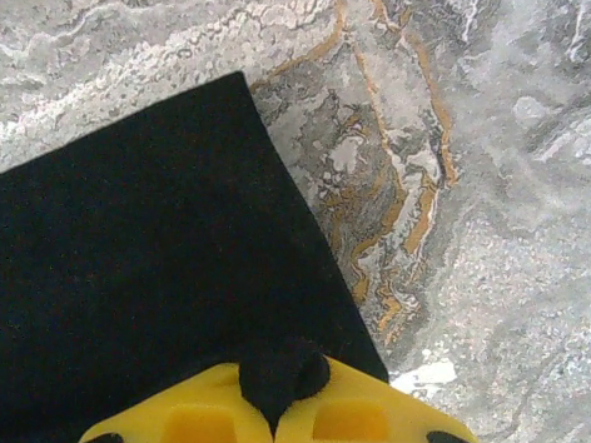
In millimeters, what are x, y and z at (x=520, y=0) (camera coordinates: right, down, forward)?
(47, -46, 102)

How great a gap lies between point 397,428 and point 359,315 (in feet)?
0.169

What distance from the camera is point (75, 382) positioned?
11.6 centimetres

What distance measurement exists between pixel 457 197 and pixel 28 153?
98 mm

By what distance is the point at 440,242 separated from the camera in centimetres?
11.4

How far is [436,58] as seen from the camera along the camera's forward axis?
0.343 feet

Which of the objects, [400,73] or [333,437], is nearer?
[333,437]

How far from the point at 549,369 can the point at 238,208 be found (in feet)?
0.277

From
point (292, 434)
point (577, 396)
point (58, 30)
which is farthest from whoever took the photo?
point (577, 396)

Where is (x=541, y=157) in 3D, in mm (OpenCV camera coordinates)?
(54, -14, 110)

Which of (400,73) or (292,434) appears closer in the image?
(292,434)

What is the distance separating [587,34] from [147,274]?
0.109m

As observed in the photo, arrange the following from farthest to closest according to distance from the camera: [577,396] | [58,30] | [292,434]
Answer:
1. [577,396]
2. [58,30]
3. [292,434]

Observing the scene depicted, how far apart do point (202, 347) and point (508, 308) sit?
0.073 m

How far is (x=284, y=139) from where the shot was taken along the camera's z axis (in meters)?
0.108

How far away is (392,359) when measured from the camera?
122 mm

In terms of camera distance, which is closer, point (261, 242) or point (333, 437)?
point (333, 437)

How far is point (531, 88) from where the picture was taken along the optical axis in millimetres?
106

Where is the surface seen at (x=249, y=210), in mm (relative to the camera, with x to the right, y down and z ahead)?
(-10, -2, 110)

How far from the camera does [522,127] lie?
108 mm

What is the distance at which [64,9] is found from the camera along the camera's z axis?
0.101 m

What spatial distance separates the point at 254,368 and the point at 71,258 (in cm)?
5.5

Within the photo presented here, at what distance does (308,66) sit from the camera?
104 millimetres
